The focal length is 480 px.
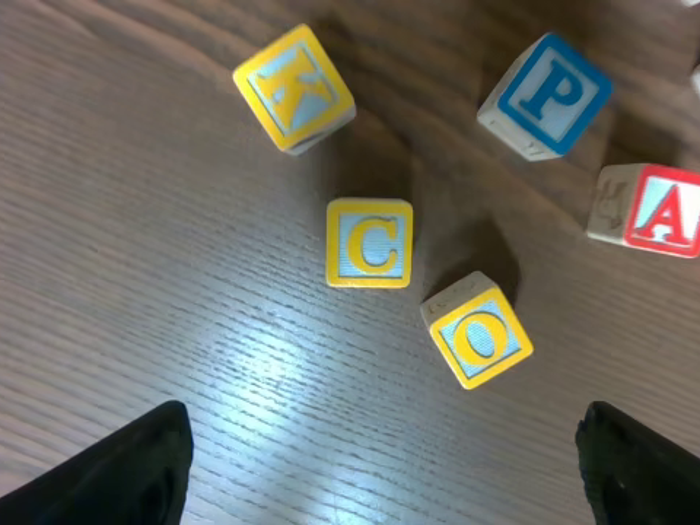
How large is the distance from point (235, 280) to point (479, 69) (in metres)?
0.129

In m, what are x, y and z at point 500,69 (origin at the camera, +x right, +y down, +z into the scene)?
(0.059, -0.076, 0.181)

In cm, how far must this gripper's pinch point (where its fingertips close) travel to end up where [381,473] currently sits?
13.2

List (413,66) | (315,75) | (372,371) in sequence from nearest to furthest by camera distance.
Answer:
(315,75) → (413,66) → (372,371)

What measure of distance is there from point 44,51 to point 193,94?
5.8 centimetres

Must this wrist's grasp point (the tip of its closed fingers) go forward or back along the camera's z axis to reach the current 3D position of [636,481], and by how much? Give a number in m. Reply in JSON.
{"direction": "back", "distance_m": 0.023}

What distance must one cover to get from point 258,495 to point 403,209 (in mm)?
147

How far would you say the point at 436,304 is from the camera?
18.4cm

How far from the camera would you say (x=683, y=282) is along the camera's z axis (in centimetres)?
19.1

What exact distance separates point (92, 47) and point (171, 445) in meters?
0.165

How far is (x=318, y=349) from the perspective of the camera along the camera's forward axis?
203 millimetres

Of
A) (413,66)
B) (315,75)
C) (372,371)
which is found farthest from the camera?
(372,371)

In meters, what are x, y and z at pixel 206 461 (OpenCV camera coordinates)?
(-0.063, 0.088, 0.214)

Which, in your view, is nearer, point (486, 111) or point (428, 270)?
point (486, 111)

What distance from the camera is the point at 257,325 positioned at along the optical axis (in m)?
0.203

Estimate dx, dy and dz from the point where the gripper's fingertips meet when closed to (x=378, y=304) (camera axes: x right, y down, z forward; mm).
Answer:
(7, -16, 104)

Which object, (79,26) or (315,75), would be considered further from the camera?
(79,26)

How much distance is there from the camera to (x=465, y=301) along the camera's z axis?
16.8cm

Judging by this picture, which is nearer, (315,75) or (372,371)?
(315,75)

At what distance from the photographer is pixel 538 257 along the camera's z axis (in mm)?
192

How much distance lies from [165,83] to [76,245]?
7.5 centimetres

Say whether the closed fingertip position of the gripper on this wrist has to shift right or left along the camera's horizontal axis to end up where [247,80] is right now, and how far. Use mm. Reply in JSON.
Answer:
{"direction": "left", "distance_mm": 39}

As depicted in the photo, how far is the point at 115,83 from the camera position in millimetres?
189

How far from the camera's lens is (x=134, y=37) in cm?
18.5

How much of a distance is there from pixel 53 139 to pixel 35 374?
0.326 feet

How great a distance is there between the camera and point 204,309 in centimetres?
20.2

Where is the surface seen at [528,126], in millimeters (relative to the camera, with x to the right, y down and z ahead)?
(60, -46, 155)
